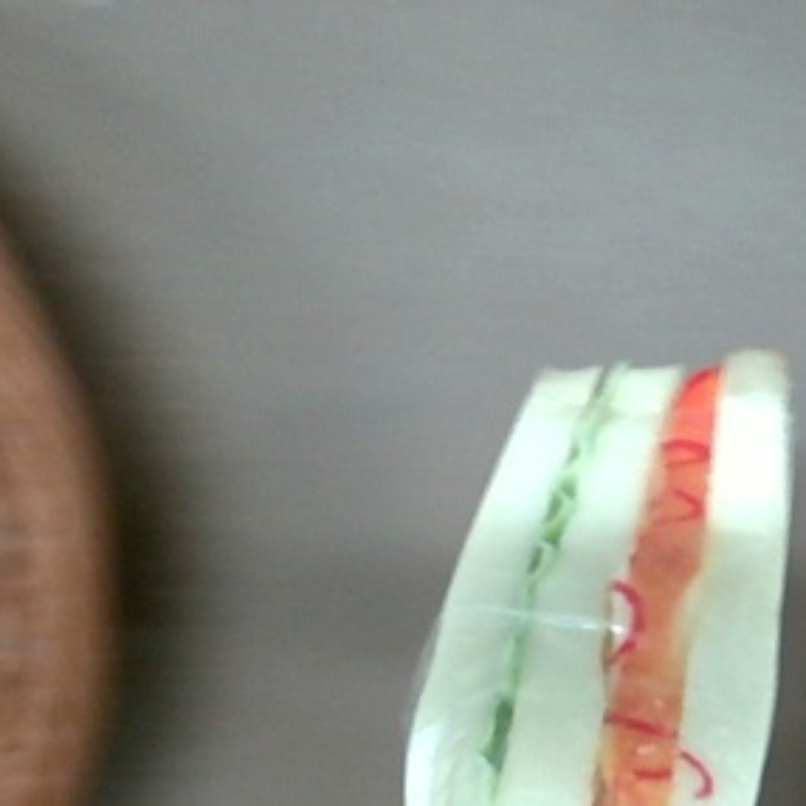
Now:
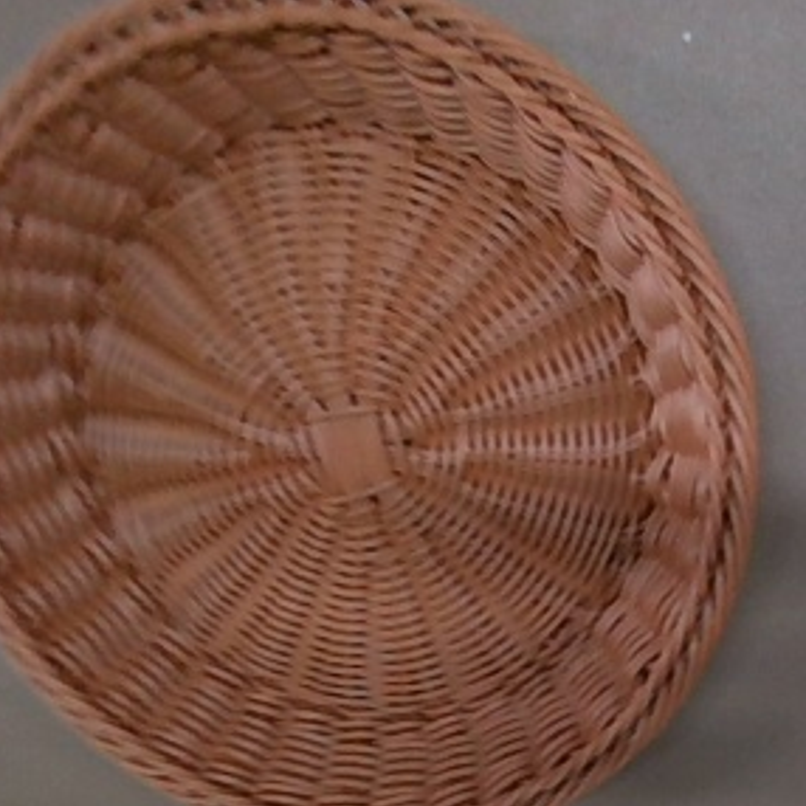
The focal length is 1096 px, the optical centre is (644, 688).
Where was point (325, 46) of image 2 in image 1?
out of view
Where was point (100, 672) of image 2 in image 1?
out of view
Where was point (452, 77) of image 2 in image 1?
out of view
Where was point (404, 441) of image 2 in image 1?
out of view
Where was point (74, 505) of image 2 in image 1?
out of view
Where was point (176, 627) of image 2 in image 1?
out of view
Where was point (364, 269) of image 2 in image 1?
out of view
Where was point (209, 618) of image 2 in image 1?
out of view
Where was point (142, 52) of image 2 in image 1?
out of view
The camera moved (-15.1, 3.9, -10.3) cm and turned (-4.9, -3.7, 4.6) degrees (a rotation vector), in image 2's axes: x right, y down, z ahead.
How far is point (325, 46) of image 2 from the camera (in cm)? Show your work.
Same point in image 1: out of view, so can't triangulate
Depth: about 33.2 cm
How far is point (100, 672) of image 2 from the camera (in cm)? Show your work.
Same point in image 1: out of view, so can't triangulate
Depth: about 42.0 cm
